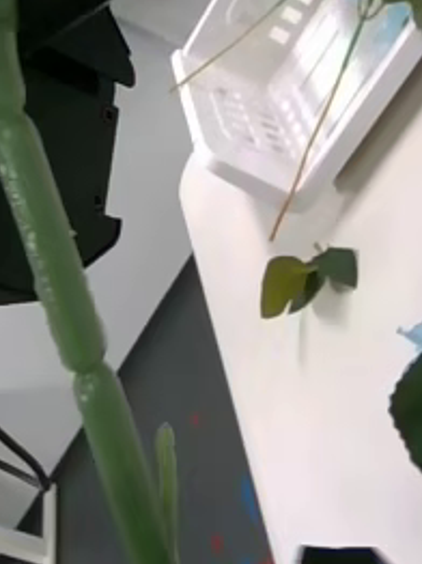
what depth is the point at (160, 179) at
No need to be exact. 282 cm.
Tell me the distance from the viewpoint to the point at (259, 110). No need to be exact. 86 cm.
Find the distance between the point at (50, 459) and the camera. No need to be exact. 341 cm.
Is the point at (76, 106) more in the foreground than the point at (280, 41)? Yep.
